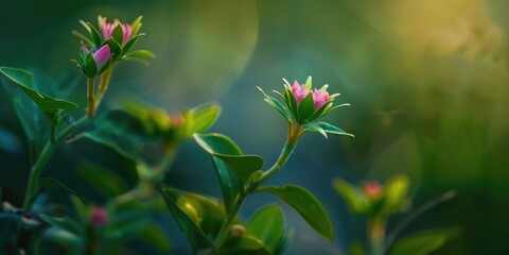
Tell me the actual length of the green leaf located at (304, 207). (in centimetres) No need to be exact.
My estimate is 3 cm.
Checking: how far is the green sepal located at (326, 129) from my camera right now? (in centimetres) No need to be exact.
Roughly 31 cm.
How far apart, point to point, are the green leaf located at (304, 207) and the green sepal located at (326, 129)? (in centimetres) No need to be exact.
The distance is about 3 cm.
